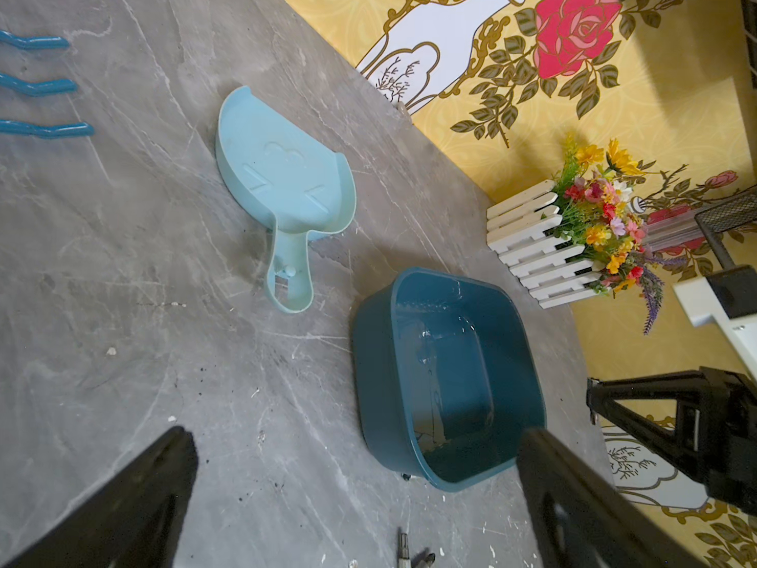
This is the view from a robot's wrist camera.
Q1. Given the gripper's current pointing direction, how far ahead of the fingertips is the light blue dustpan?
A1. ~26.4 cm.

Q2. Would the dark teal storage box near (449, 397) remain out ahead of the end effector after it moves 10 cm forward? Answer yes or no.
A2. Yes.

Q3. hmm, the dark teal storage box... left of my hand or right?
A3. Right.

